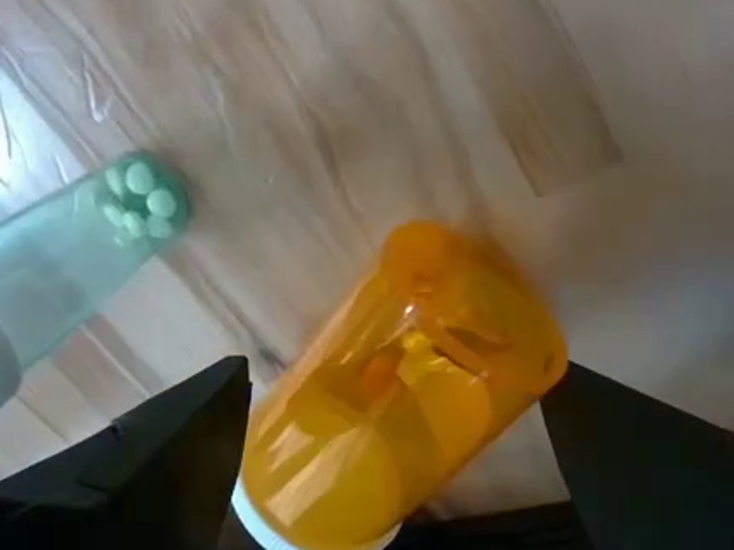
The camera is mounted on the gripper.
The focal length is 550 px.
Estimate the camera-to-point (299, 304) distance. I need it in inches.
5.4 in
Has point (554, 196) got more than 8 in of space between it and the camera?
no
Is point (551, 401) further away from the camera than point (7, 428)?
no
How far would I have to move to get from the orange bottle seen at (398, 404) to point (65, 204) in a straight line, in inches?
3.1 in
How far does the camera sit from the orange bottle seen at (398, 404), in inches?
4.2 in
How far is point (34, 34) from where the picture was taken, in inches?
4.5 in
